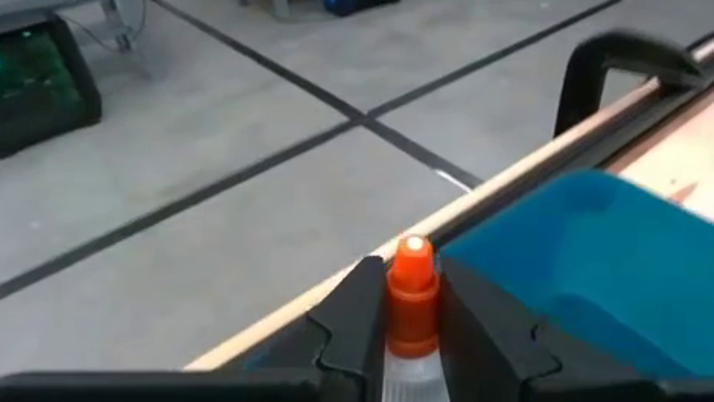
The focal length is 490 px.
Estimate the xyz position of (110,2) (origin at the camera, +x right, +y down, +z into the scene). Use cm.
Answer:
(-138.8, -112.1, 278.5)

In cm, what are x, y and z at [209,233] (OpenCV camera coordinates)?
(-47.2, 10.5, 159.6)

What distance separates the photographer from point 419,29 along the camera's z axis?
2.773 metres

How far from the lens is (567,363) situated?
6.0 centimetres

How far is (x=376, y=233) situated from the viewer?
1.502m

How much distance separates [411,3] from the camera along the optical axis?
123.93 inches

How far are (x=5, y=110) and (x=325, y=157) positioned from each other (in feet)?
4.636

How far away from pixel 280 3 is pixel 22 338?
2372 millimetres

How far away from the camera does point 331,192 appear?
5.530ft

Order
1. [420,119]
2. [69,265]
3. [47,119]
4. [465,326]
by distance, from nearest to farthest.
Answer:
[465,326]
[69,265]
[420,119]
[47,119]

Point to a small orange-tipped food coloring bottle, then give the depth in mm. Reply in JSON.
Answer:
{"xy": [410, 358], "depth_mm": 96}

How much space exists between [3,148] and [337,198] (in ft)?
5.055

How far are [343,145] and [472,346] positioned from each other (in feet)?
6.046

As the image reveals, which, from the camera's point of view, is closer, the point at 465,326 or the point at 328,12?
the point at 465,326

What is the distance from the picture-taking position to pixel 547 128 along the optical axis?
184.3 cm

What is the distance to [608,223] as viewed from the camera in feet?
0.706

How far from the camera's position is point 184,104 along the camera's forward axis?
7.723 feet

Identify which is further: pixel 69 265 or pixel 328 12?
pixel 328 12
